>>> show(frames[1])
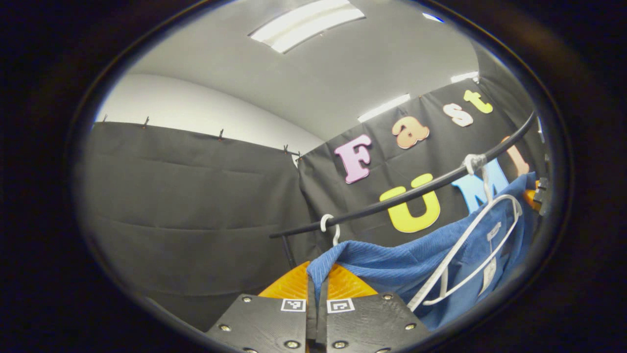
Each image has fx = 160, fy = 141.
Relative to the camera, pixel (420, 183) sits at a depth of 72.2cm.
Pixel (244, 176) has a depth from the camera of 98.9cm.
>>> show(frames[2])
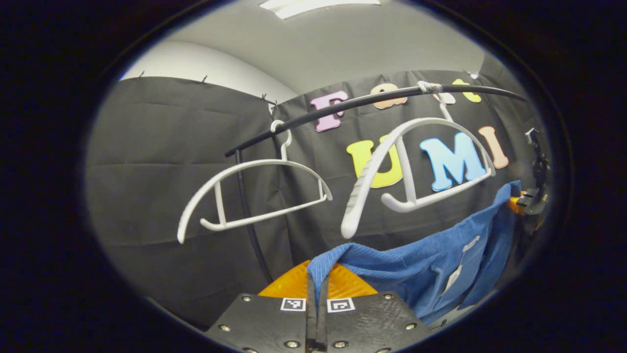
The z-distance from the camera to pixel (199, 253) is 54.9cm.
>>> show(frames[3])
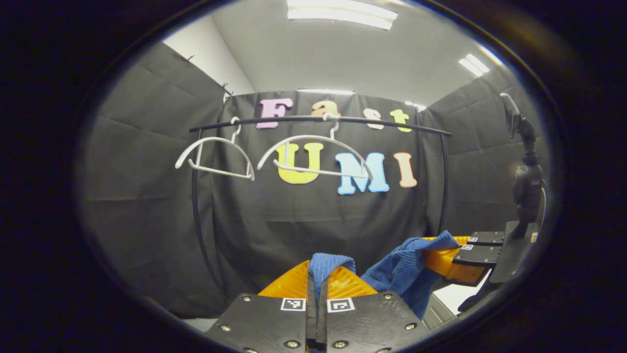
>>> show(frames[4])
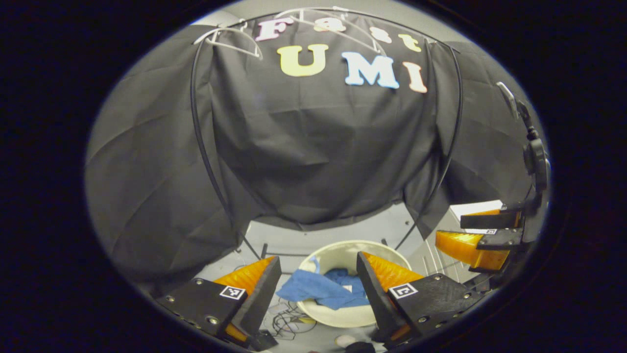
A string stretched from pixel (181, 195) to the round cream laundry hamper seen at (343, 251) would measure 98.7cm.
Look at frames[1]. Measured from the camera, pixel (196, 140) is 84.1cm away.
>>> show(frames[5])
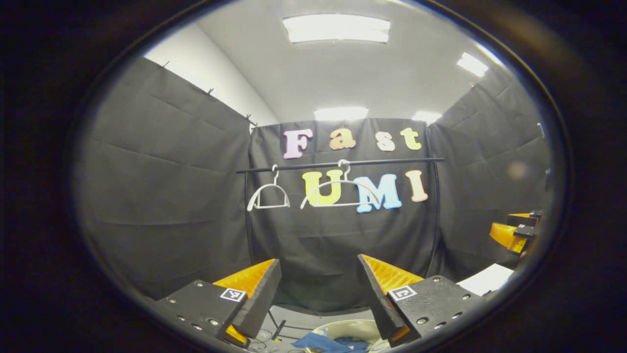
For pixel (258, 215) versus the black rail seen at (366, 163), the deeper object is pixel (258, 215).
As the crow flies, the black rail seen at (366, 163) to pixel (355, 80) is 236.0cm.
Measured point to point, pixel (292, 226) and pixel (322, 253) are 32.9cm apart.
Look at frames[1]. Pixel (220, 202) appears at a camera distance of 76.6cm.
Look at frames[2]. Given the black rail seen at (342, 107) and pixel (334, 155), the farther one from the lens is pixel (334, 155).
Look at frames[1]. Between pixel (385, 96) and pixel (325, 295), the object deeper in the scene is pixel (385, 96).
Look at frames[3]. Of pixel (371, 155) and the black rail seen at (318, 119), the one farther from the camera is pixel (371, 155).
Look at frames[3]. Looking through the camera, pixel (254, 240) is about 89.2cm away.
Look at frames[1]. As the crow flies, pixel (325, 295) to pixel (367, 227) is 87.3cm.
